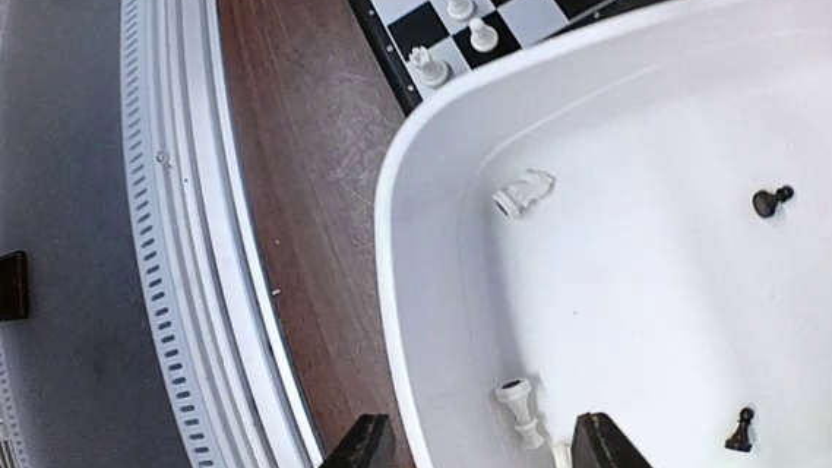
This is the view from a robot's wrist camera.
* **Image-frame vertical shift to point the fingers at the white pawn at (486, 38):** Up.
* **lateral move to align with the black pawn at (768, 201):** 15.3 cm to the right.
* **forward gap from the gripper tips along the approach axis to the black pawn at (768, 201):** 14.4 cm.
* **fingertips to the white pawn at (486, 38) along approach axis:** 22.1 cm.
* **the white pawn at (486, 38) side-to-side offset from the fingertips:** 0.4 cm to the right.
